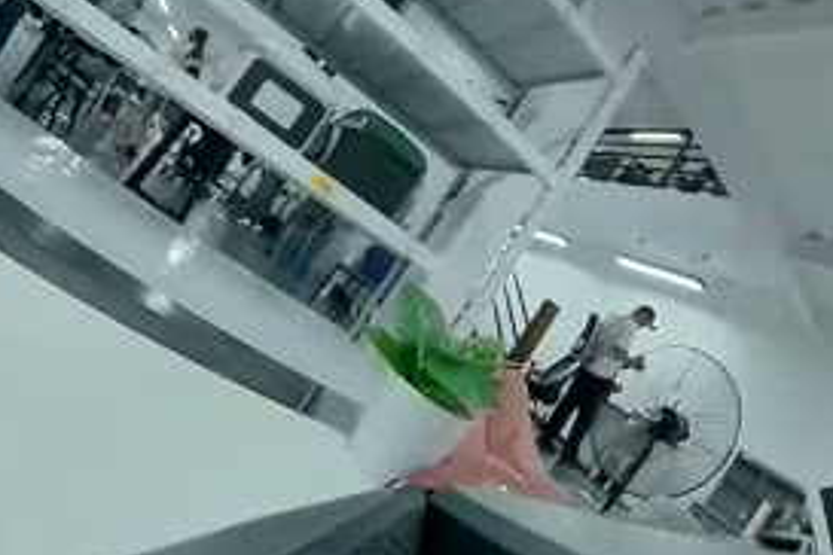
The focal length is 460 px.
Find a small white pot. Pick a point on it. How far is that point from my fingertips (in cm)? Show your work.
Where the fingertips would meet: pixel (448, 477), depth ≈ 11.0 cm
Small white pot: pixel (404, 434), depth ≈ 40.1 cm
Ahead = object depth − fingertip depth = 40.1 − 11.0 = 29.1 cm
Right of the fingertips ≈ -2.0 cm
Down from the fingertips ≈ 9.9 cm
Straight-line distance = √(ahead² + right² + down²) = √(29.1² + (-2.0)² + 9.9²) = 30.8 cm
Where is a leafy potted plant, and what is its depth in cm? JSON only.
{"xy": [440, 379], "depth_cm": 41.4}
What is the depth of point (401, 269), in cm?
178.8
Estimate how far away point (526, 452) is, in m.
1.670
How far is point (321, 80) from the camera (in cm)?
113.6
